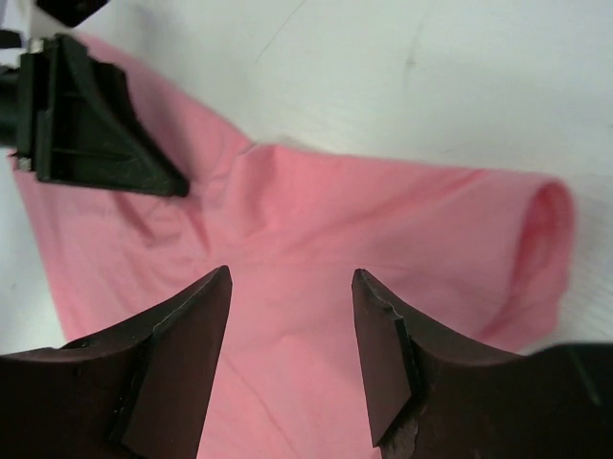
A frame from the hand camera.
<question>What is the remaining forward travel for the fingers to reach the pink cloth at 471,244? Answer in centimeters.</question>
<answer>Looks like 3.4 cm.</answer>
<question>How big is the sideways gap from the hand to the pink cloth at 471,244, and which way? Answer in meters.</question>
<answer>Just about 0.089 m to the right.</answer>
